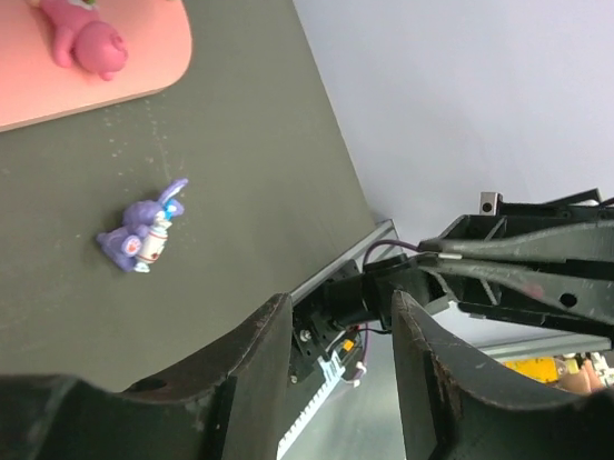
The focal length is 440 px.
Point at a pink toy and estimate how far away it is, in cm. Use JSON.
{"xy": [82, 37], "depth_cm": 29.6}
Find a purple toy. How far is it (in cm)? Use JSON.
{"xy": [135, 245], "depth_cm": 31.0}
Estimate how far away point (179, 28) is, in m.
0.418
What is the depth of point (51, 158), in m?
0.309
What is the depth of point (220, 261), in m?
0.428
